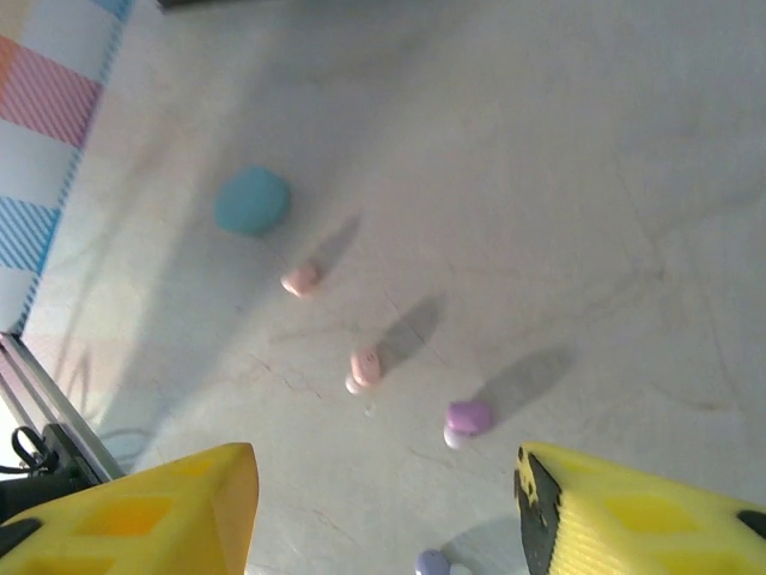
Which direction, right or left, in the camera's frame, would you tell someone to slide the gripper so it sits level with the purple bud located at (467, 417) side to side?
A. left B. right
B
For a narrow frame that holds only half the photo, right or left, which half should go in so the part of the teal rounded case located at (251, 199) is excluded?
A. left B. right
B
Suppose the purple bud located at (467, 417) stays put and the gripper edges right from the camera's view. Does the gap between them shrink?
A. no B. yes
B
